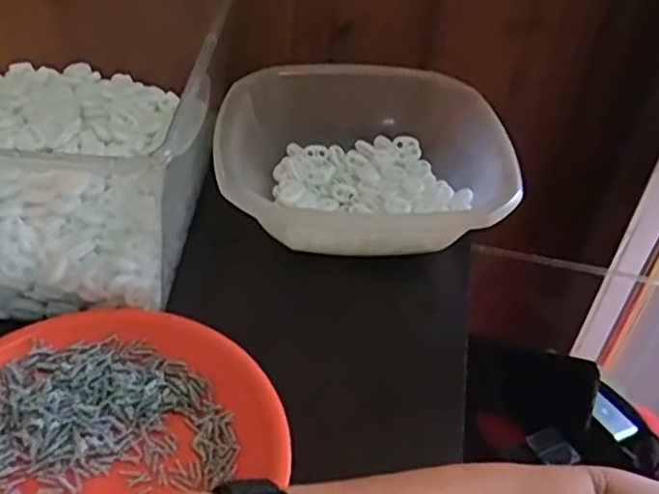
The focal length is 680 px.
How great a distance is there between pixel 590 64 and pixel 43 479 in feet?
2.062

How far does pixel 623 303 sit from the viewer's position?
2.489ft

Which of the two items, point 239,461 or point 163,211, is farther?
point 163,211

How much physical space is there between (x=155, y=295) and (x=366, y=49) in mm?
391

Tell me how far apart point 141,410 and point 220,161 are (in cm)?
17.0

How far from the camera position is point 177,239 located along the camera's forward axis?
18.19 inches

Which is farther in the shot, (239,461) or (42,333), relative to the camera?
(42,333)

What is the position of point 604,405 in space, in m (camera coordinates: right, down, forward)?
(0.280, 0.162, 0.696)

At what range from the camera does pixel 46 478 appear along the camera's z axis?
0.352m

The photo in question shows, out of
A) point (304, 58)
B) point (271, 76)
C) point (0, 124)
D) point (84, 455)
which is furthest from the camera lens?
point (304, 58)

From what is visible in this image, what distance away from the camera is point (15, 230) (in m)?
0.424

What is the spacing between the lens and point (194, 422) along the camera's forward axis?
0.381 metres

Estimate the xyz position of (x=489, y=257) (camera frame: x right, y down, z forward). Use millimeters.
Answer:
(180, 11, 768)

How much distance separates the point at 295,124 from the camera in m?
0.568

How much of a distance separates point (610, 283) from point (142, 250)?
53.0 centimetres

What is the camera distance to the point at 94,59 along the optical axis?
2.358 feet

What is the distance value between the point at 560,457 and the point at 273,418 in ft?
1.306

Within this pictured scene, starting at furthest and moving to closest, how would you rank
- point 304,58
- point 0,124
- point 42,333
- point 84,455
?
point 304,58 > point 0,124 > point 42,333 > point 84,455

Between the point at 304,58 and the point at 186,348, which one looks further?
the point at 304,58

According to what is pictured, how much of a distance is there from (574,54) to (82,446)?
2.061 feet

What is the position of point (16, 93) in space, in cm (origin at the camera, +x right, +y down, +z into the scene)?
(-24.3, -12.0, 53.2)

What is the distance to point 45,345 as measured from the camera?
393 mm

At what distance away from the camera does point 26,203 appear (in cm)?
44.9
